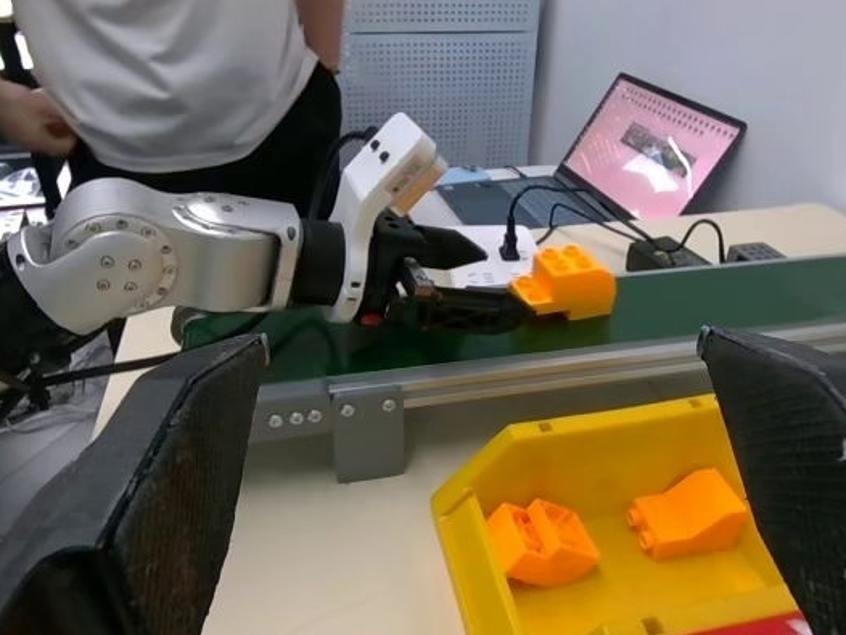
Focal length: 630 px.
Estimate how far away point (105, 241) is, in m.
0.291
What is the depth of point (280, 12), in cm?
80.5
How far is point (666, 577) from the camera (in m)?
0.331
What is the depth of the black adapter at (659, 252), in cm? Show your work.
Actual span ~ 6.1 cm
Edges: (628, 255), (692, 250)
Span in pixels = sqrt((692 - 628)**2 + (255 - 250)**2) = 64 px
Distance from the camera = focal length * actual span / span in pixels = 630 * 6.1 / 64 = 60.0 cm
